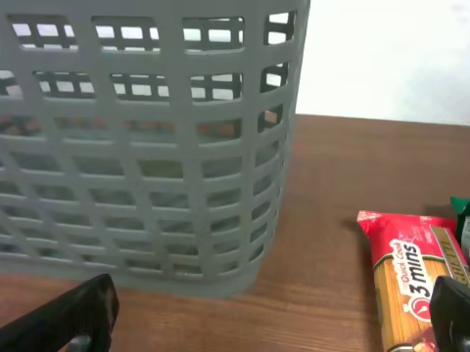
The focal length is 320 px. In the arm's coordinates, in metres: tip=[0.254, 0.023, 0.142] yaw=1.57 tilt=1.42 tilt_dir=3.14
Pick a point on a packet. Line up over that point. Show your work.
Packet: at (415, 248)
Where the gripper would land: below the picture
Error right in the picture ≈ 0.121 m
Error up in the picture ≈ 0.133 m
Picture right, in the arm's axes = (cos(yaw), sin(yaw)) = (cos(1.57), sin(1.57)) = (0.001, 1.000)
Picture up, in the arm's axes = (-sin(yaw), cos(yaw)) = (-1.000, 0.001)
Move = error right * picture right + error up * picture up = 0.121 * (0.001, 1.000) + 0.133 * (-1.000, 0.001) = (-0.133, 0.121) m
Target = tip + move = (0.254, 0.023) + (-0.133, 0.121) = (0.121, 0.144) m
Distance to move = sqrt((-0.133)^2 + 0.121^2) = 0.180 m
Lined up to begin with (within 0.02 m)? 0.180 >= 0.02, so no
